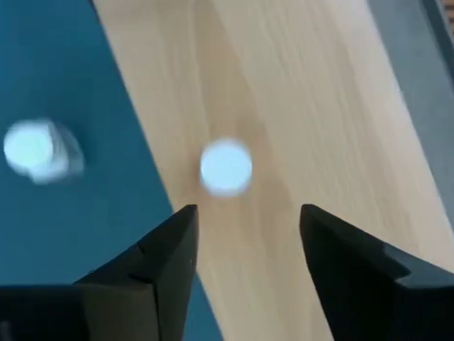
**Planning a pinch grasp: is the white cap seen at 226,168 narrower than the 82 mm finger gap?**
Yep.

